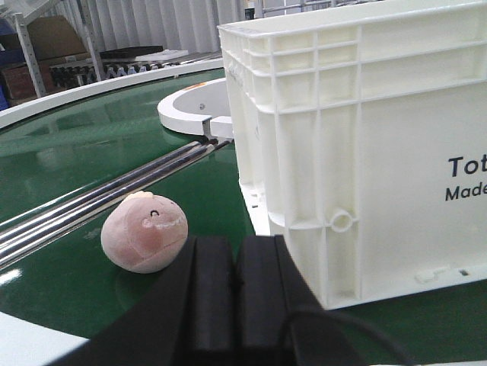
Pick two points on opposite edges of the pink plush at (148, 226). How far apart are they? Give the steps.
True size ≈ 8.0 cm
Edges: (119, 266), (170, 199)
Size in the image = √((170 − 119)² + (266 − 199)²) = 84 px
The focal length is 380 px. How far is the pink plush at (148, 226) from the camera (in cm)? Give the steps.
Distance from the camera = focal length × true size ÷ size in the image = 380 × 8.0 ÷ 84 = 36.2 cm
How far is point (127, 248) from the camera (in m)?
0.36
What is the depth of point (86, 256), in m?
0.43
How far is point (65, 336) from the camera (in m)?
0.29
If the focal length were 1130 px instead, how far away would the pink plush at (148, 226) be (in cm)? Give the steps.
Distance from the camera = focal length × true size ÷ size in the image = 1130 × 8.0 ÷ 84 = 107.6 cm
